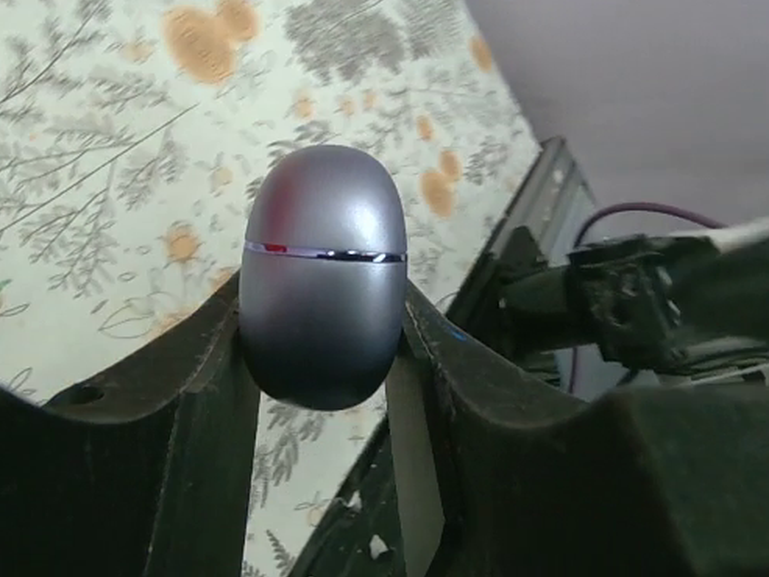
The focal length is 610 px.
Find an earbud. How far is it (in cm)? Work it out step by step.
Position in the image: (326, 236)
Endpoints: (306, 406), (341, 146)
Size in the image = √((341 - 306)² + (406 - 146)²) = 262 px
Real size ≈ 4.2 cm
Distance = focal length × real size / size in the image = 610 × 4.2 / 262 = 9.8 cm
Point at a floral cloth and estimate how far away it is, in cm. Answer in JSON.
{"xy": [103, 24], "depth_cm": 29.9}
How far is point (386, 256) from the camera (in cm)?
9.3
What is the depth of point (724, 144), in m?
0.621
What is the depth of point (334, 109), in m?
0.414
